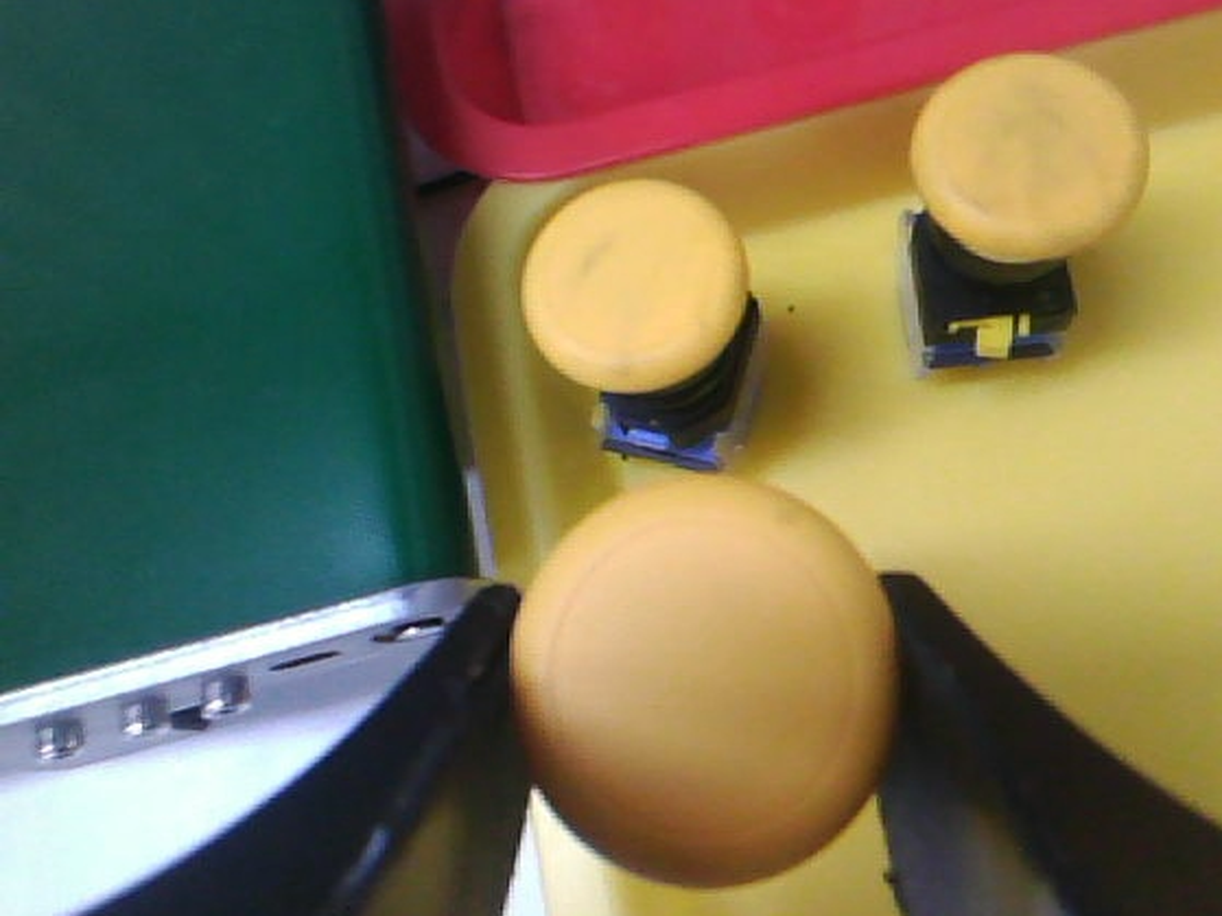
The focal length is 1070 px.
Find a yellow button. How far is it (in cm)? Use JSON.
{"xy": [702, 659], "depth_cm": 9.4}
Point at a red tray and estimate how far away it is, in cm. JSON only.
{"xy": [755, 1], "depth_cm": 28.1}
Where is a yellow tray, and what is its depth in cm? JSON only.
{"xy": [1153, 510], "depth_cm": 22.8}
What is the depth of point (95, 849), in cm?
23.1
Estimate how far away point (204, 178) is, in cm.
20.0
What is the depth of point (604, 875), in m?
0.208
